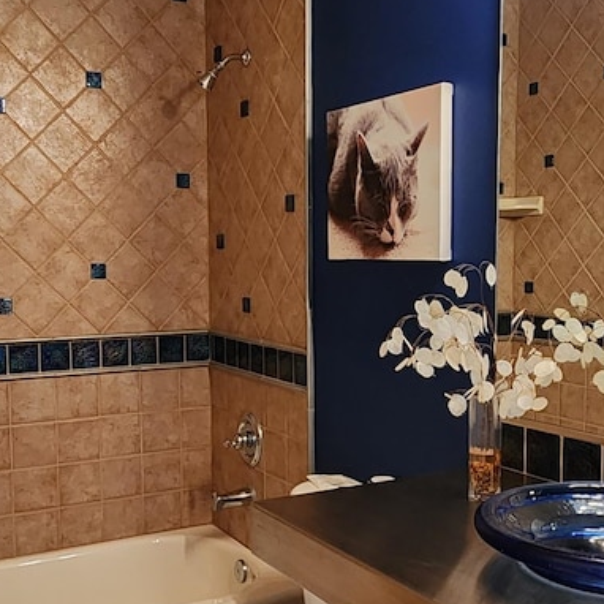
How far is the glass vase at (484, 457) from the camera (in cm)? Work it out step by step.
Edges: (483, 402), (483, 500)
Actual size: about 18.2 cm
Size in pixels = 500 - 402 = 98 px
Focal length: about 920 px
Distance from the camera = focal length * actual size / size in pixels = 920 * 18.2 / 98 = 170.9 cm
